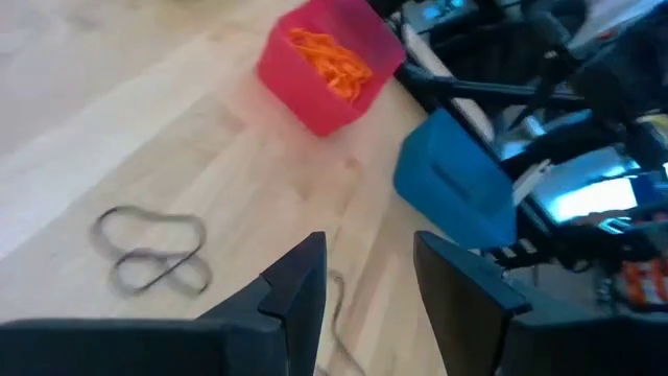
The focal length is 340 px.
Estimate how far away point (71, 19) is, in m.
0.269
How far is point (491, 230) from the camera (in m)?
0.439
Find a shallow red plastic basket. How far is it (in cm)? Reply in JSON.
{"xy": [344, 19], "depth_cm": 45.4}
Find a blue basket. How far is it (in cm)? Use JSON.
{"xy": [460, 177], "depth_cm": 54.2}
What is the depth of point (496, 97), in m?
0.508
